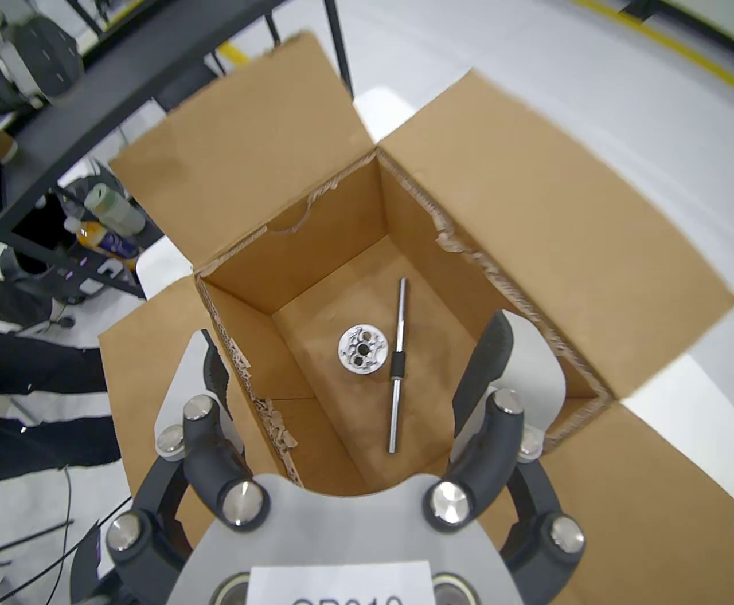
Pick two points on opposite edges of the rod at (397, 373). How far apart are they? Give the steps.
Real span ≈ 21.8 cm
Edge pixels: (395, 452), (400, 280)
Apparent span = sqrt((400 - 395)^2 + (452 - 280)^2) = 172 px
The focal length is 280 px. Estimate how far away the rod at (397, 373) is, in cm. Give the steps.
Depth = focal length * real span / apparent span = 280 * 21.8 / 172 = 35.5 cm
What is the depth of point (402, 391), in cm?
35.9
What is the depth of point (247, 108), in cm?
25.9
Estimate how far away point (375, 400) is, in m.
0.361
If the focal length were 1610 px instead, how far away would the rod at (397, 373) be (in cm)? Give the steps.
Depth = focal length * real span / apparent span = 1610 * 21.8 / 172 = 204.1 cm
